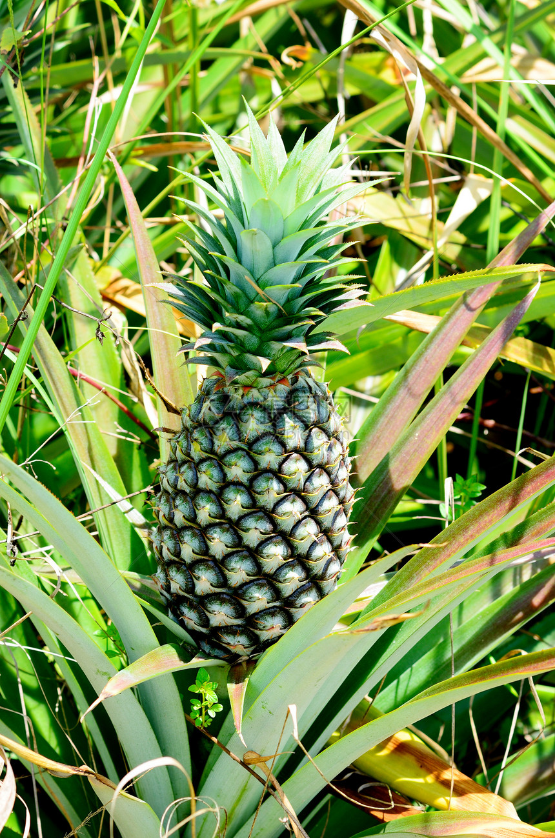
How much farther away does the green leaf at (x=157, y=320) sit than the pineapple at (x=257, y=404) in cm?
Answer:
8.3 centimeters
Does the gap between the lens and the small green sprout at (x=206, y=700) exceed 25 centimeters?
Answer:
yes
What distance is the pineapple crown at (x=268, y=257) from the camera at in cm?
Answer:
47.5 centimeters
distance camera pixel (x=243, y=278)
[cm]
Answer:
47.8 centimeters
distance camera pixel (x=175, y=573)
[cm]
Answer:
50.2 centimeters
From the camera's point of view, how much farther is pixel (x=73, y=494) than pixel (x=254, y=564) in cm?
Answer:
20.8 centimeters
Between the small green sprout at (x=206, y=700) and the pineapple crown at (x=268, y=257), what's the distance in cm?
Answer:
26.9 centimeters
